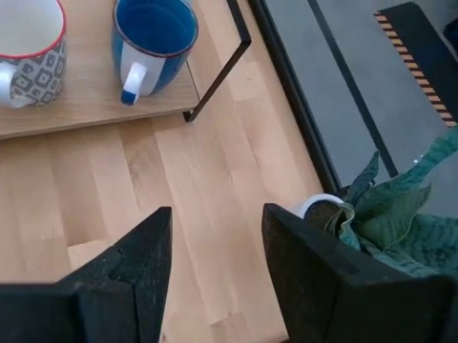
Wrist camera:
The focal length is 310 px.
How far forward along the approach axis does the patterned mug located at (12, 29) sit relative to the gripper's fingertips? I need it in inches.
7.9
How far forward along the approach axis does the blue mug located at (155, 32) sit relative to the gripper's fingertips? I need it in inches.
11.3
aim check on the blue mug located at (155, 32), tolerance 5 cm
No.
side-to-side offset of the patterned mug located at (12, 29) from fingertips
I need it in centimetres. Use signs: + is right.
-16.4
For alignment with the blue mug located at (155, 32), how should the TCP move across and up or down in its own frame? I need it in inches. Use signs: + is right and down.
[-1.9, -3.1]
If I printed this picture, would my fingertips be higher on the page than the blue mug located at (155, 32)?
No.
